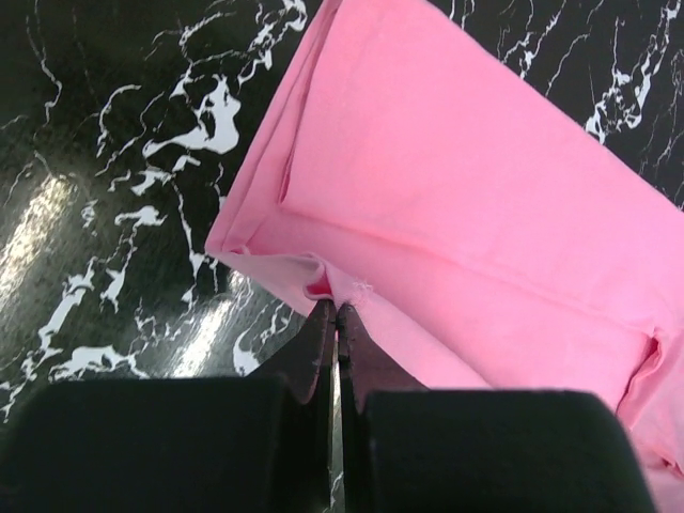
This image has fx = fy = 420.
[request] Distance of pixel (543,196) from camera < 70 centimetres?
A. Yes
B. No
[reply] A
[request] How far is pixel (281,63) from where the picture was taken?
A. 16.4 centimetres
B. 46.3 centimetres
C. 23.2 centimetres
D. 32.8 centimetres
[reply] C
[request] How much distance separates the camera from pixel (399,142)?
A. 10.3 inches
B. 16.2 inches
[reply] A
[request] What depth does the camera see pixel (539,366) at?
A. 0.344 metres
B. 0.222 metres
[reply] A
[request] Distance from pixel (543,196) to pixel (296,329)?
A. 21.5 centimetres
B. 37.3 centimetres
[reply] A
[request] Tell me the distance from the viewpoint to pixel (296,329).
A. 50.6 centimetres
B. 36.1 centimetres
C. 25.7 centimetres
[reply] C
